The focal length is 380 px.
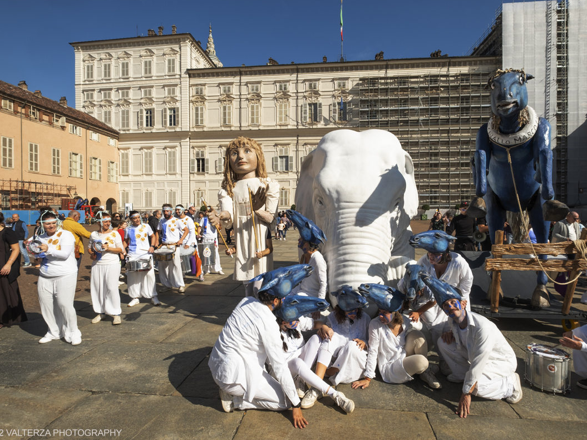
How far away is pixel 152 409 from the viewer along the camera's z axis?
2.90 m

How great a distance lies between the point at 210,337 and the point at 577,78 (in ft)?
128

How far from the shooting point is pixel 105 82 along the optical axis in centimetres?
3823

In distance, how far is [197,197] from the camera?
37383mm

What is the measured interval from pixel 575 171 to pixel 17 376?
3884 cm

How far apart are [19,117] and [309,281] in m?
31.5

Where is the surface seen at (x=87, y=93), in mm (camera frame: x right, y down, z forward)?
(-20821, -12762, 38533)

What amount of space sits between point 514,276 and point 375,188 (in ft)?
8.61

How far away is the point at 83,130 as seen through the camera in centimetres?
3307

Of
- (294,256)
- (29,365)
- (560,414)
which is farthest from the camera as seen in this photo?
(294,256)

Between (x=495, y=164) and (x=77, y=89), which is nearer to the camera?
(x=495, y=164)

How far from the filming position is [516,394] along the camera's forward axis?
295 cm

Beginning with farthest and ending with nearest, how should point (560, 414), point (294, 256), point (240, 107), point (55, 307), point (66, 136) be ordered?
point (240, 107)
point (66, 136)
point (294, 256)
point (55, 307)
point (560, 414)

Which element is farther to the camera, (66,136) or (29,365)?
(66,136)

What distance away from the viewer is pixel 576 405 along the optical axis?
291 cm

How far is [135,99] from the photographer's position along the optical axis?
37883 mm

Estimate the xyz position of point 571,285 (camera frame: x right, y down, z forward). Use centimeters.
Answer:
(317, 75, 423)

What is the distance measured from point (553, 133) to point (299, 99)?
22.5 m

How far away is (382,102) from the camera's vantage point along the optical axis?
36032mm

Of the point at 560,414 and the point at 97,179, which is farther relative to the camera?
the point at 97,179

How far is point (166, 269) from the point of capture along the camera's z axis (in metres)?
7.23

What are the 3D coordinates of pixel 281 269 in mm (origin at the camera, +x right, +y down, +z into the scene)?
(-96, 396, 3022)

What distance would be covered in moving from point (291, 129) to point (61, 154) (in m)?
19.6
